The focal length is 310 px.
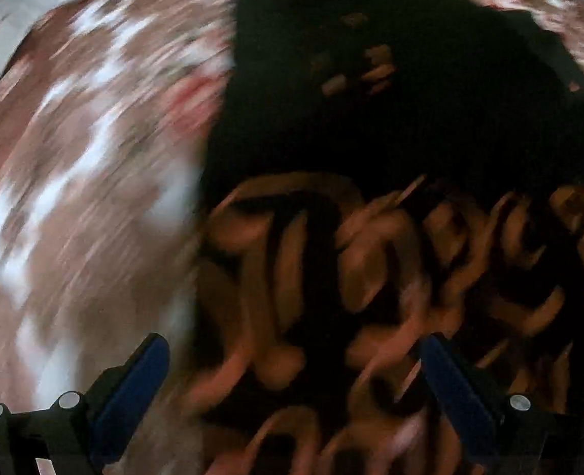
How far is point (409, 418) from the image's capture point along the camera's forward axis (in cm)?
15.7

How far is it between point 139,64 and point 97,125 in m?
0.122

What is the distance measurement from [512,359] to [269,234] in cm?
20.3

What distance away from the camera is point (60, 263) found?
0.247 metres

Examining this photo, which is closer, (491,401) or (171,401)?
(491,401)

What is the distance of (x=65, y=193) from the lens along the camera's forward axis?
28.6 centimetres

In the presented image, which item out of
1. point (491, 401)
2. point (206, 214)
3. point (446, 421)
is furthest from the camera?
point (206, 214)

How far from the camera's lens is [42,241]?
0.861 feet

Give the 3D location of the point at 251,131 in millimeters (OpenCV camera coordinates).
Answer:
(-36, -97, 273)

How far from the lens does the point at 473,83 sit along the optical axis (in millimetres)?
278

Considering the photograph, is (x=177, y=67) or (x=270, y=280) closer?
(x=270, y=280)

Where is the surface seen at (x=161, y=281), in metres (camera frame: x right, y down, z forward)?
(-0.102, 0.034, 0.227)

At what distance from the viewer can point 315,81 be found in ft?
0.956

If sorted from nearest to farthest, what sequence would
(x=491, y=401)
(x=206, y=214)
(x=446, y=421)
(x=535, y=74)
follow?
(x=491, y=401) < (x=446, y=421) < (x=206, y=214) < (x=535, y=74)

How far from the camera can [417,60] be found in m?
0.294

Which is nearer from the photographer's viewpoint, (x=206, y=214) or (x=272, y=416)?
(x=272, y=416)

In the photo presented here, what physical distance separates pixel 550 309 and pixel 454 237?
10.2 centimetres

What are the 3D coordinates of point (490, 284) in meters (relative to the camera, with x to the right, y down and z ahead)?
(0.148, 0.034, 0.196)

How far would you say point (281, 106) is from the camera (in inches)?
11.10

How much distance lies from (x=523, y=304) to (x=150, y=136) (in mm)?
382

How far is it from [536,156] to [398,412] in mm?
265

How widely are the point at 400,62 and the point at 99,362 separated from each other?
41.1 cm

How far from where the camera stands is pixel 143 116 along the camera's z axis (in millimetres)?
320
